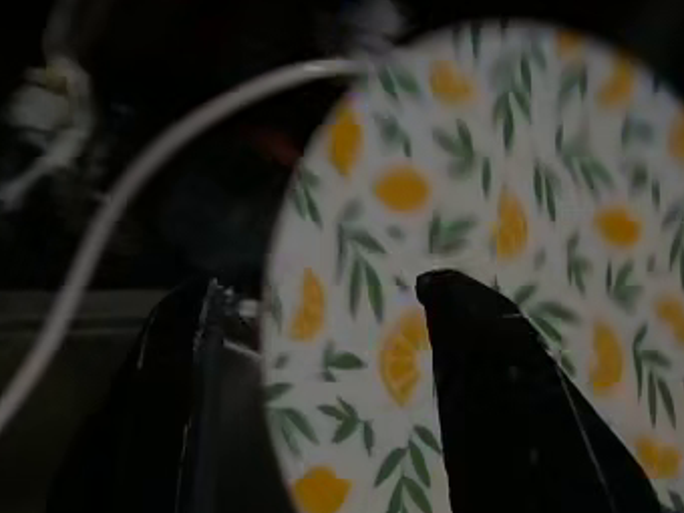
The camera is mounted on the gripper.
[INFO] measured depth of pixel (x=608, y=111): 280 millimeters.
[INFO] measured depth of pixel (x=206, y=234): 637 millimeters.
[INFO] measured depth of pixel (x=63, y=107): 442 millimeters.
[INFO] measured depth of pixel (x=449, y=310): 100 millimeters.
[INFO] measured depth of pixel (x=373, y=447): 217 millimeters.
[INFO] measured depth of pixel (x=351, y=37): 495 millimeters.
